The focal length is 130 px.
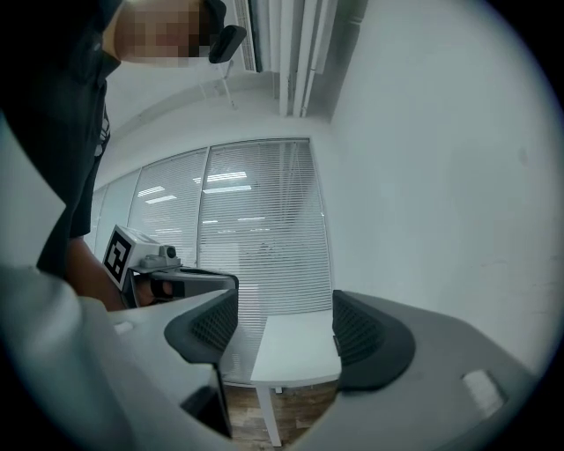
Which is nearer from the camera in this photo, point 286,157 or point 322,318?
point 322,318

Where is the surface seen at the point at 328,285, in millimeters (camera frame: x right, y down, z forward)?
(387, 510, 1016)

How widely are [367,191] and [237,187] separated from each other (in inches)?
45.95

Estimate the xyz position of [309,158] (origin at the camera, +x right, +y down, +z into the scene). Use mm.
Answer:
(300, -704, 1325)

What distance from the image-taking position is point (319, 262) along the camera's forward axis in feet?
3.498

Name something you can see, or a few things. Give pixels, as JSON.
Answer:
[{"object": "table", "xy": [295, 353]}]

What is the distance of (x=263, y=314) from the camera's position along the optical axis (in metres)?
0.950

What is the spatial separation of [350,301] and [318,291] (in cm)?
109.2

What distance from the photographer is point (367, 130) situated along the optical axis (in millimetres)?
843

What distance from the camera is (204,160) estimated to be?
1.309 metres

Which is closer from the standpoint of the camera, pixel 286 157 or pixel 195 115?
pixel 286 157

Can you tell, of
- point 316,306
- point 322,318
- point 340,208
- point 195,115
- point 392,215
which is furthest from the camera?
point 195,115

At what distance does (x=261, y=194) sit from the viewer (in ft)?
3.994

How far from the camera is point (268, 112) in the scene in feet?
4.913

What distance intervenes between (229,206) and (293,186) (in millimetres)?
629

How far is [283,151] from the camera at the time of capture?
1351 millimetres

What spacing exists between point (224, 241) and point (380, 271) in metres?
1.270

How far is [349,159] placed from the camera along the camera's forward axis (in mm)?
1174
